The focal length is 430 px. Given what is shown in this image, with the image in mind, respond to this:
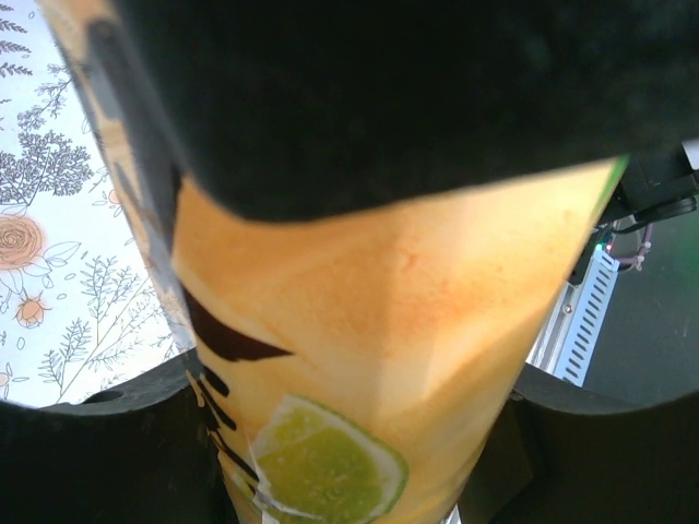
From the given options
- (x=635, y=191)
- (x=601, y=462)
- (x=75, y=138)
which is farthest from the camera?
(x=635, y=191)

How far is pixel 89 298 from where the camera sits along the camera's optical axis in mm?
319

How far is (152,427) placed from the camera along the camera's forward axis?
0.211 feet

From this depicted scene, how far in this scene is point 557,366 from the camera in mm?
456

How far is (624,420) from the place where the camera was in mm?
47

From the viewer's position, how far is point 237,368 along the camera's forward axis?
0.068 meters

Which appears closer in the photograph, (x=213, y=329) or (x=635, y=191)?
(x=213, y=329)

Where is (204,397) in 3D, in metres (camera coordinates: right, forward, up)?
(-0.027, 0.081, -0.026)

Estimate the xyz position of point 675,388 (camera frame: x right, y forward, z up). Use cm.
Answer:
(40.0, 51.2, -15.2)

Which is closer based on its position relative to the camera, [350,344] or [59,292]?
[350,344]

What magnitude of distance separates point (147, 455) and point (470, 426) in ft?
0.175

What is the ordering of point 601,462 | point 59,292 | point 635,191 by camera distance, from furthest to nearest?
point 635,191
point 59,292
point 601,462

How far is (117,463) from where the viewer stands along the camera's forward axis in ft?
0.185

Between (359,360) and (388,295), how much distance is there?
1.2 cm

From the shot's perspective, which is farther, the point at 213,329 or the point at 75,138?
the point at 75,138

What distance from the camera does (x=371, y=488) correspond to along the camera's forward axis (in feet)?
0.257

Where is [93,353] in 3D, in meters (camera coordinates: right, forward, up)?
(-0.185, 0.312, -0.066)

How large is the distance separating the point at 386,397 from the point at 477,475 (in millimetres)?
40

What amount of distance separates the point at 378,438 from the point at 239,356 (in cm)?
2.7

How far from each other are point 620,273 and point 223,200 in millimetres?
588

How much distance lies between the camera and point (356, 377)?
0.209 ft

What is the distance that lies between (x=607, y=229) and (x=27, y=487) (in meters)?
0.602

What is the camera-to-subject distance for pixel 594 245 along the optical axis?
0.512 metres
